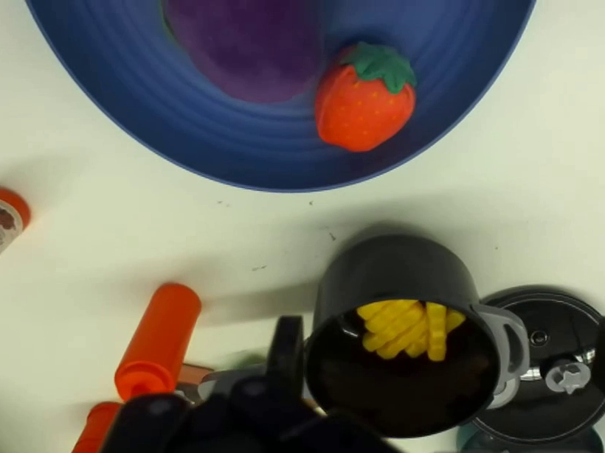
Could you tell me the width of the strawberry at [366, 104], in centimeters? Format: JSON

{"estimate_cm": 4.7}

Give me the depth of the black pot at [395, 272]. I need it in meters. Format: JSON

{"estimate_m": 0.308}

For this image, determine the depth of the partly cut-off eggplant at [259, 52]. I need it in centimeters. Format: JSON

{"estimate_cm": 29.9}

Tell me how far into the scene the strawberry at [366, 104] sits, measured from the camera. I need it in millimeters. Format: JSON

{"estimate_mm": 268}

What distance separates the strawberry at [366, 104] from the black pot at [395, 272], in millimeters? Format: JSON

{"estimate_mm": 95}

